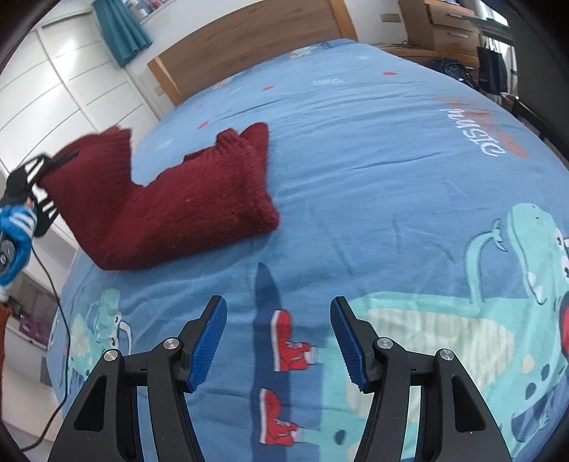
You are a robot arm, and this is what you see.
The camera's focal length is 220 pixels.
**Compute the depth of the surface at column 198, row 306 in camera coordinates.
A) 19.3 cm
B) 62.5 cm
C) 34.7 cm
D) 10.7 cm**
A) 19.3 cm

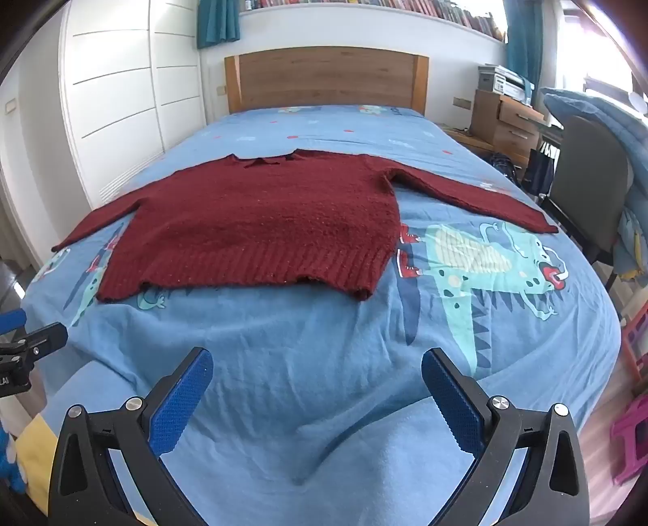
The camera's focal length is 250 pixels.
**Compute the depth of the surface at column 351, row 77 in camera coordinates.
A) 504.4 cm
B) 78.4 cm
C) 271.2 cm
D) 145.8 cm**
D) 145.8 cm

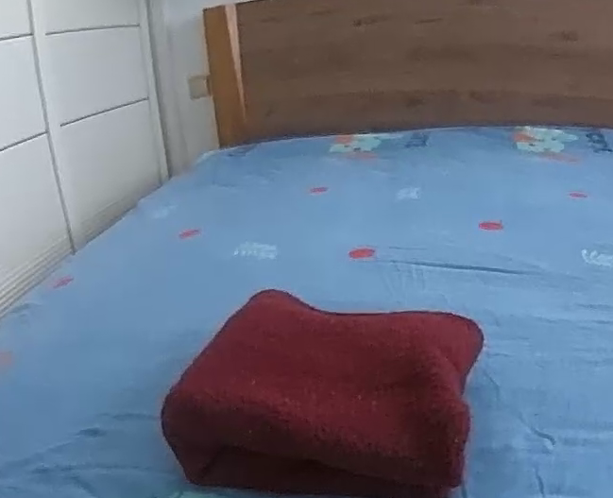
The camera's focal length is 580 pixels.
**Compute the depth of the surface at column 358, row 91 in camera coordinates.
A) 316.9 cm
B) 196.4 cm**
B) 196.4 cm

